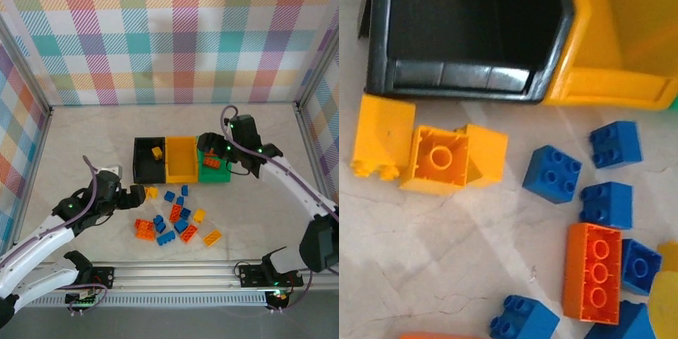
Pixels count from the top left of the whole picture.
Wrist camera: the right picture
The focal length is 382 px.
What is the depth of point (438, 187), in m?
0.227
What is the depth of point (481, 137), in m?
0.239
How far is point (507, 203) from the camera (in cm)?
27.0
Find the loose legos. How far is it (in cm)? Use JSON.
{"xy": [591, 269], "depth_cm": 25.8}
